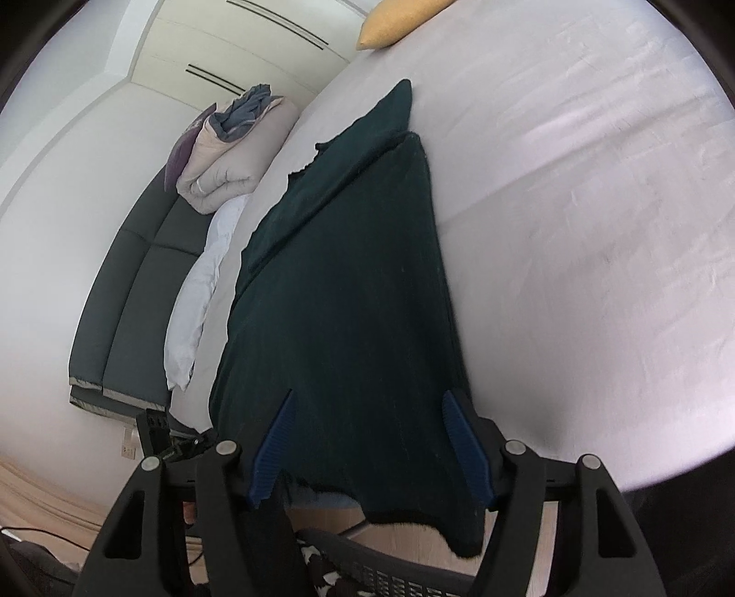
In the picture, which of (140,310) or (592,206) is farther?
(140,310)

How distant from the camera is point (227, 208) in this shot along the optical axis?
1.269 m

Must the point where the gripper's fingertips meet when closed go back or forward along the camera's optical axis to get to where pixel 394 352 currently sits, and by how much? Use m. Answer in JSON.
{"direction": "forward", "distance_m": 0.038}

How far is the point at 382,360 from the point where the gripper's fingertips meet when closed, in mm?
45

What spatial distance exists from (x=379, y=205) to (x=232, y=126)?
1350mm

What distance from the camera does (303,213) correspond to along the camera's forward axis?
34.5cm

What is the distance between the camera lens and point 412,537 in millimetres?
579

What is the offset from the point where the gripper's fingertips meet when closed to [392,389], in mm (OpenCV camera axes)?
(12, 4, 31)

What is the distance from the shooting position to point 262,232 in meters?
0.484

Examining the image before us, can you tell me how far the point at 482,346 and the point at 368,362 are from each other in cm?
7.9

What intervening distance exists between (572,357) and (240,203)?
1.495 meters

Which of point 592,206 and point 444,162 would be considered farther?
point 444,162

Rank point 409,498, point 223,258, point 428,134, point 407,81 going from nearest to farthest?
1. point 409,498
2. point 428,134
3. point 407,81
4. point 223,258

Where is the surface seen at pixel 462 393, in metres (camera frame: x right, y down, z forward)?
(0.036, 0.029, 0.105)

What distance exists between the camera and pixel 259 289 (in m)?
0.404

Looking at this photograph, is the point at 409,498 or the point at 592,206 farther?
the point at 409,498

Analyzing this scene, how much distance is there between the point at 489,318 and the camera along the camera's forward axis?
126 millimetres

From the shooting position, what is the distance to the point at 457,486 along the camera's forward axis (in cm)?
11.4

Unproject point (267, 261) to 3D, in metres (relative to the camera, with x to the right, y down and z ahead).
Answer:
(-0.161, -0.090, 0.417)

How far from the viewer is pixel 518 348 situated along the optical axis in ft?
0.363

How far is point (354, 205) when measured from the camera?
262 millimetres

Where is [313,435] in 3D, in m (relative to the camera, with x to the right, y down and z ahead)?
(-0.044, 0.090, 0.206)

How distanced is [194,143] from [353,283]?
147.1 cm

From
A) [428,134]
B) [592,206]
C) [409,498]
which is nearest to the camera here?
[592,206]

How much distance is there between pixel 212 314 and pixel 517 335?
0.976 metres

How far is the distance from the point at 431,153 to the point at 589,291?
6.92 inches

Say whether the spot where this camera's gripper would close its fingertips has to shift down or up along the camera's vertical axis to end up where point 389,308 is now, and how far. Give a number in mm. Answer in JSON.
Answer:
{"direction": "up", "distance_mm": 43}
